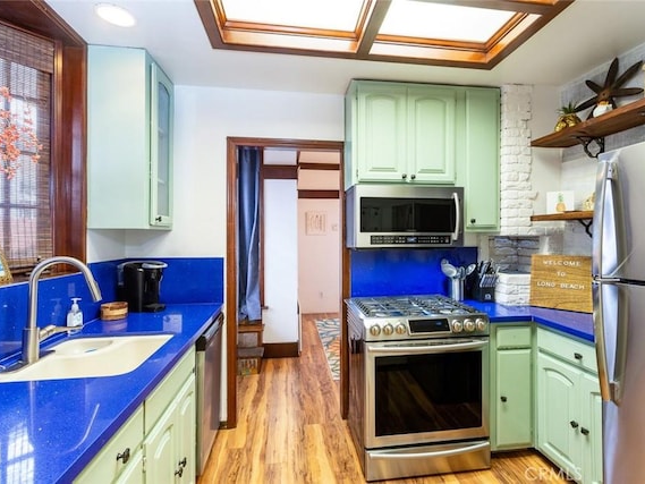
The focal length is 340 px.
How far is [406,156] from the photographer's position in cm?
232

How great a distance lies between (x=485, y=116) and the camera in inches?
93.6

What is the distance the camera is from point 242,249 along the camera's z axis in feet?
12.5

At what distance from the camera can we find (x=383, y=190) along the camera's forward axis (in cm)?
221

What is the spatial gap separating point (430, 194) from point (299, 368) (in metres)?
2.31

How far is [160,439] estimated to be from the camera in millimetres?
1282

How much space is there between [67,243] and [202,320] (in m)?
0.82

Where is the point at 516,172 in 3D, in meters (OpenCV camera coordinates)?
(1.40, -0.50, 2.39)

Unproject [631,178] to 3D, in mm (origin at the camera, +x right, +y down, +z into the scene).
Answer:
(1089, -223, 1144)

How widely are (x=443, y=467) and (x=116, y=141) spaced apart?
2.65 meters

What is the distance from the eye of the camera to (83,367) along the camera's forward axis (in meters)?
1.48

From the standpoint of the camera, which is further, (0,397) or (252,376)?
(252,376)

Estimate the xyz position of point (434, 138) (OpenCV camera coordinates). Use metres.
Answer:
(0.79, -0.72, 2.34)

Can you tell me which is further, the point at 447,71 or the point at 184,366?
the point at 447,71

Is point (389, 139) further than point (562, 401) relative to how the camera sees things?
Yes

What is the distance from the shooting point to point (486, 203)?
2.38m

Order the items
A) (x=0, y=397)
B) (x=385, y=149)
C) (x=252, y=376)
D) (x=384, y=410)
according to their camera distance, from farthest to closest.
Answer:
(x=252, y=376), (x=385, y=149), (x=384, y=410), (x=0, y=397)

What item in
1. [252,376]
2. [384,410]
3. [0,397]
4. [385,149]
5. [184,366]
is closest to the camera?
[0,397]

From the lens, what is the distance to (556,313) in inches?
81.2

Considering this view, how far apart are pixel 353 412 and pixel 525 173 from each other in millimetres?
2073

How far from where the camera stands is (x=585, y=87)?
2263mm

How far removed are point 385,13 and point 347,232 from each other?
4.51 feet

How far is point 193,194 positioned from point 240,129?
58 centimetres
